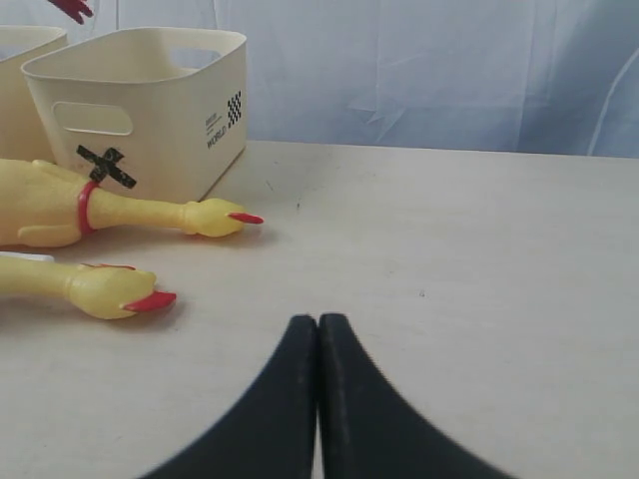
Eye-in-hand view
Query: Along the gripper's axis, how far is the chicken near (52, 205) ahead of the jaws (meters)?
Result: about 0.329 m
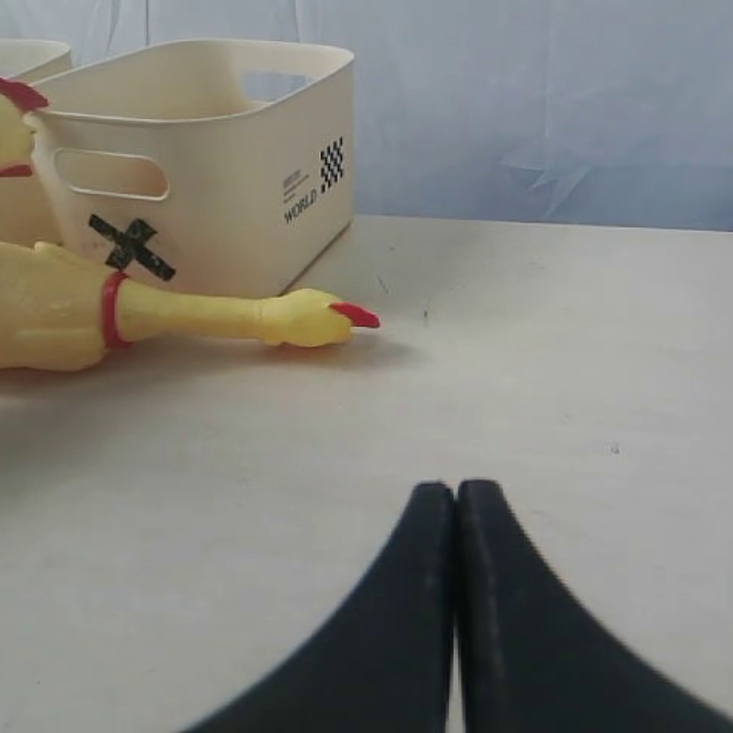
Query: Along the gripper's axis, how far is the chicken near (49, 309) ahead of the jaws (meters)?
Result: about 0.329 m
